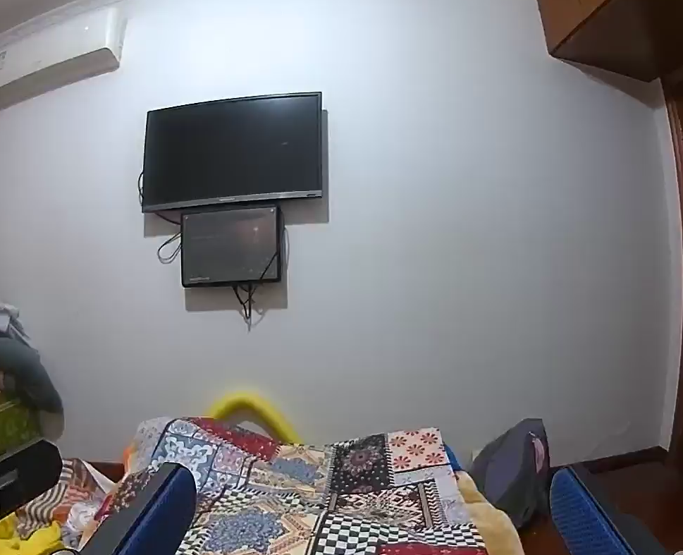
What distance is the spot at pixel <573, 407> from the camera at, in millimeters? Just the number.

1717

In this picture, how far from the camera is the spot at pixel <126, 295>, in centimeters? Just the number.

166.9

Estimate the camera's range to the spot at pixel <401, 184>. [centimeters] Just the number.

170.4

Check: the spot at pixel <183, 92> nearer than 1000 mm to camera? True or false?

false

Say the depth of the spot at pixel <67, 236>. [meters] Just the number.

1.664

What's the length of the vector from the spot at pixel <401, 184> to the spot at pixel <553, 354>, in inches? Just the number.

38.3

